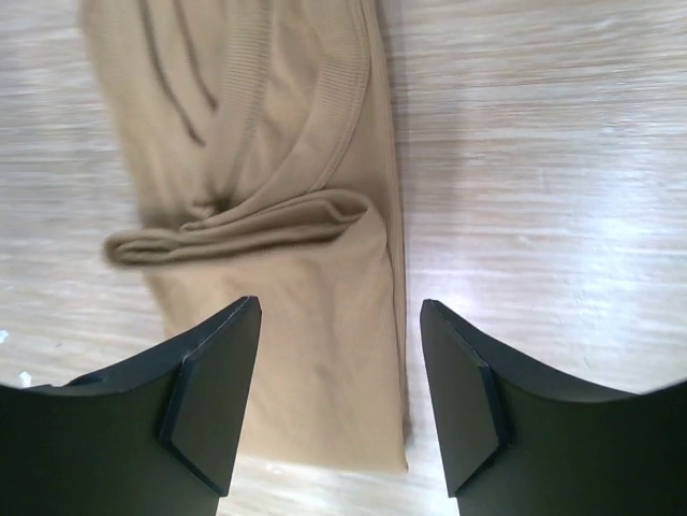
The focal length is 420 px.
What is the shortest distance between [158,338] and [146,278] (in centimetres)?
5.3

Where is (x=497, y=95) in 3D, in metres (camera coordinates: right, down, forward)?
(0.067, -0.072, 0.184)

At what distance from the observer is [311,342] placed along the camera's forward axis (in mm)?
240

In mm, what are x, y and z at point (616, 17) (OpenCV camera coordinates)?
(107, -94, 163)

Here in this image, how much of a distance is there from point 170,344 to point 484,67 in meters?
0.168

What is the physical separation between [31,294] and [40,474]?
0.346 meters

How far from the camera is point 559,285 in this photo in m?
0.202

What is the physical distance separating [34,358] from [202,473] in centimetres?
34.6

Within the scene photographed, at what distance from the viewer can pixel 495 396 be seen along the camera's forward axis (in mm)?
77

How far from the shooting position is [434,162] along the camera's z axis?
0.202 meters

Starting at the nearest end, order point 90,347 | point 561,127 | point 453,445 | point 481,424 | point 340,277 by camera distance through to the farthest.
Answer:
point 481,424 → point 453,445 → point 561,127 → point 340,277 → point 90,347

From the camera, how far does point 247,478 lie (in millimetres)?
315

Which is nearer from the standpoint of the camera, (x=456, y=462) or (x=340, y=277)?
(x=456, y=462)

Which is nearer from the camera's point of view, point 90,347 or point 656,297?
point 656,297

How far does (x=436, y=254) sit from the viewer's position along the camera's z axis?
21.6 cm

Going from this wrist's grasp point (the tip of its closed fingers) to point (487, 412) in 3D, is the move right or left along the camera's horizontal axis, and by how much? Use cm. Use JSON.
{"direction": "right", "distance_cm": 3.0}

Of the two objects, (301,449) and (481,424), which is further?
(301,449)

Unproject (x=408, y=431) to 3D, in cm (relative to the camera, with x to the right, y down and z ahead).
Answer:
(3.9, 10.6, 25.6)

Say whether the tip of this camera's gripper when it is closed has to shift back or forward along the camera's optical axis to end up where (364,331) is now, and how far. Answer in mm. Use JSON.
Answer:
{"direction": "forward", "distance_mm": 81}

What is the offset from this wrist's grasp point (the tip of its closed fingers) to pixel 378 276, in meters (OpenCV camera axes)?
(0.020, -0.008, 0.069)

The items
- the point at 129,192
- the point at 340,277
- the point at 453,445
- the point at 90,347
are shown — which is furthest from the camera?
the point at 90,347

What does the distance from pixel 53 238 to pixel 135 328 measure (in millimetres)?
87

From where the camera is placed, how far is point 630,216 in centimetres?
18.3

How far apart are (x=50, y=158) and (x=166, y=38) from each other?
0.404 feet

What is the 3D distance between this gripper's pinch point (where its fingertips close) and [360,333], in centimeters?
8.6

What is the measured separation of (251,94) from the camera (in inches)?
8.61

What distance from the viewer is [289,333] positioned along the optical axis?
0.798 ft
